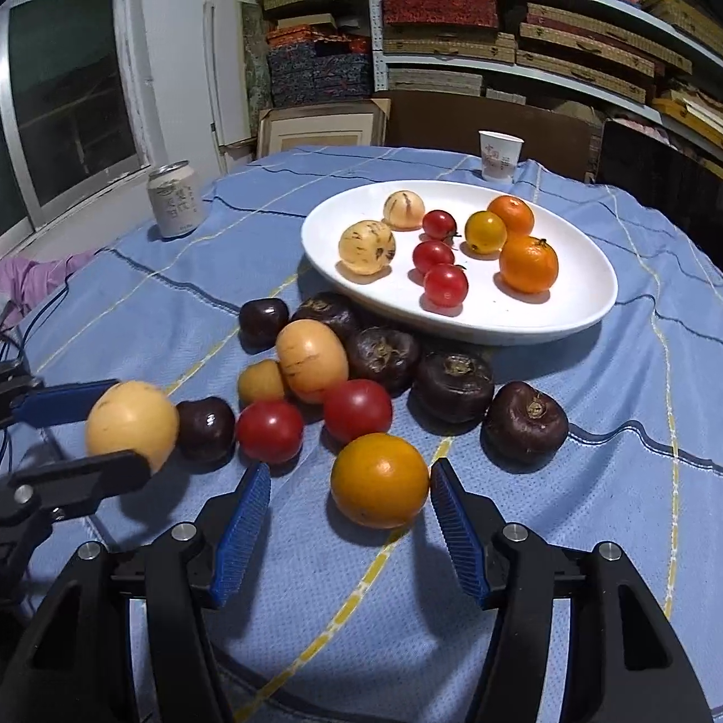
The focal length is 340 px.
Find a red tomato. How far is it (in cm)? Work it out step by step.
Location: (356, 405)
Opposite edges: (324, 418), (390, 399)
Size in pixels = sqrt((390 - 324)**2 + (418 - 399)**2) = 69 px
Physical size ~ 3.0 cm
Distance = focal length * physical size / size in pixels = 340 * 3.0 / 69 = 14.8 cm
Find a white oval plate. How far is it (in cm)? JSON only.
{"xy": [495, 315], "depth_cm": 21.3}
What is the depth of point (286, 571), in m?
0.121
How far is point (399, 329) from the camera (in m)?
0.188
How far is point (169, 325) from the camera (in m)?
0.237
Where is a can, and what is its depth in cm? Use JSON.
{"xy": [174, 189], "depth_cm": 31.5}
